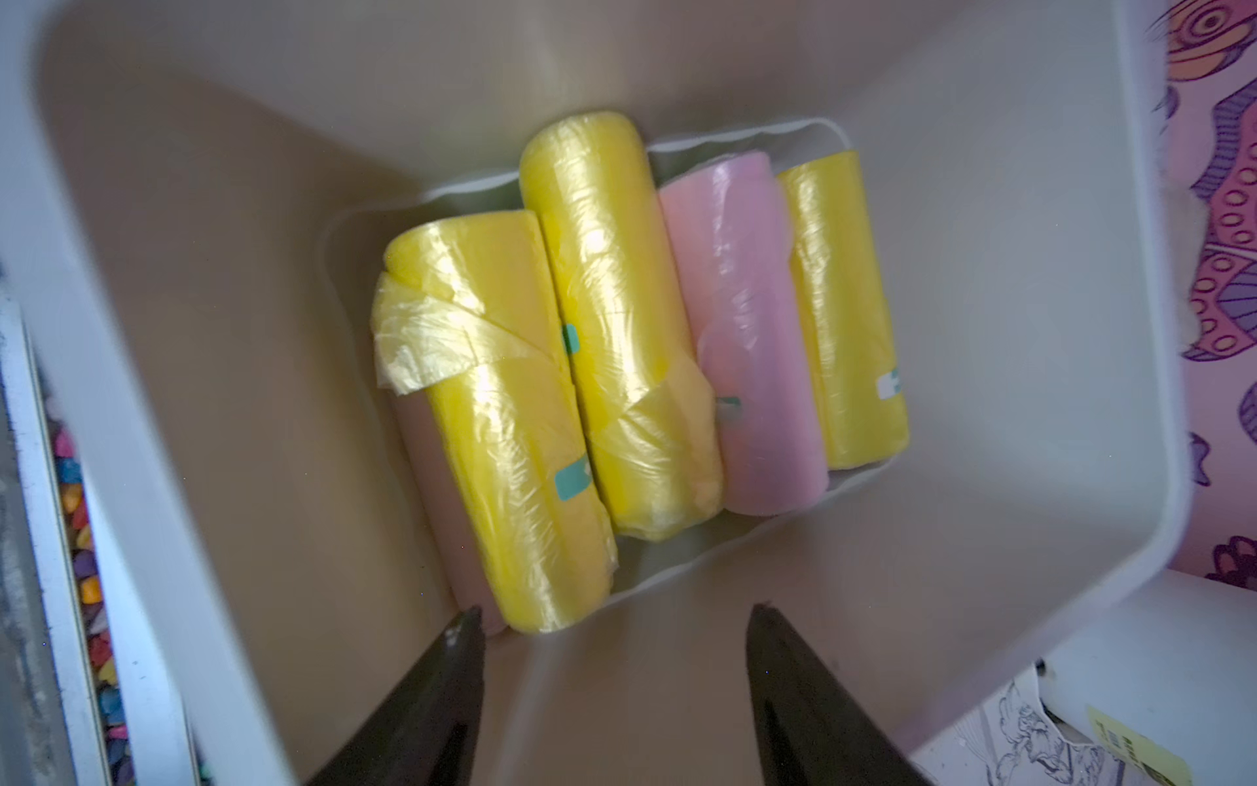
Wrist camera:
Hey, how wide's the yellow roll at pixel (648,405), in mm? 45 millimetres
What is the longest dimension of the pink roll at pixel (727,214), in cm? 13.2 centimetres
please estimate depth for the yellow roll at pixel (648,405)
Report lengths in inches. 6.2 inches
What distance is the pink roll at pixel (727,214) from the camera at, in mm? 165 millimetres
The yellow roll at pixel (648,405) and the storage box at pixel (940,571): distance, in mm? 136 millimetres
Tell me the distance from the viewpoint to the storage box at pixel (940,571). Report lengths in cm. 17.7 centimetres
